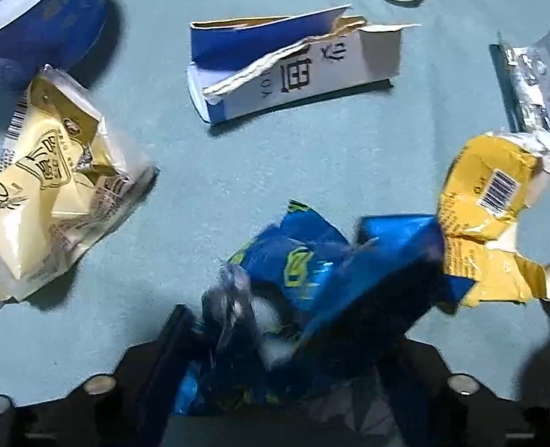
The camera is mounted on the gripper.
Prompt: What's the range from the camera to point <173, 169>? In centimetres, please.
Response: It's roughly 13.3 centimetres from the lens.

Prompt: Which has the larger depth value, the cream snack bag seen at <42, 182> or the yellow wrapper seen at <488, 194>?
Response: That would be the yellow wrapper.

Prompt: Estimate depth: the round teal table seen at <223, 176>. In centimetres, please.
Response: Looks like 13.5 centimetres.

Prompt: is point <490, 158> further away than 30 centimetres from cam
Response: Nope

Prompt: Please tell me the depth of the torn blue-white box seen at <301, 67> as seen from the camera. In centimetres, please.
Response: Around 12.6 centimetres.

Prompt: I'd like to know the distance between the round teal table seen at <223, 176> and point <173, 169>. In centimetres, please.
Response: It's about 1.9 centimetres.

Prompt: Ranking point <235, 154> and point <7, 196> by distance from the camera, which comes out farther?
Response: Probably point <235, 154>.

